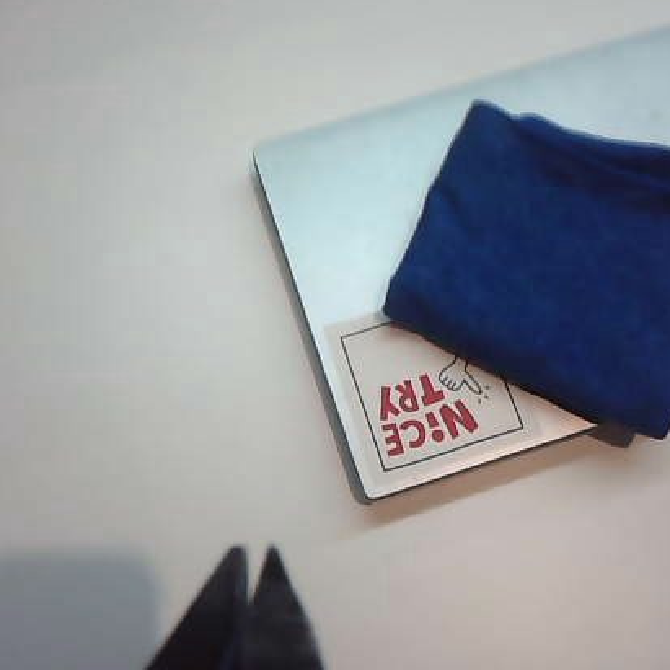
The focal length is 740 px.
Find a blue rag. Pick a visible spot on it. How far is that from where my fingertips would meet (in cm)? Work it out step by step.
Where the fingertips would meet: pixel (252, 577), depth ≈ 9.5 cm
Blue rag: pixel (574, 261), depth ≈ 40.3 cm
Forward = object depth - fingertip depth = 40.3 - 9.5 = 30.8 cm
Right of the fingertips ≈ 14.5 cm
Down from the fingertips ≈ -4.8 cm
Distance = sqrt(forward^2 + right^2 + down^2) = sqrt(30.8^2 + 14.5^2 + (-4.8)^2) = 34.4 cm
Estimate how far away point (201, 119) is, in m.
0.495
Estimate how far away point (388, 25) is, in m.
0.520
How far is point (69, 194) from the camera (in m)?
0.475
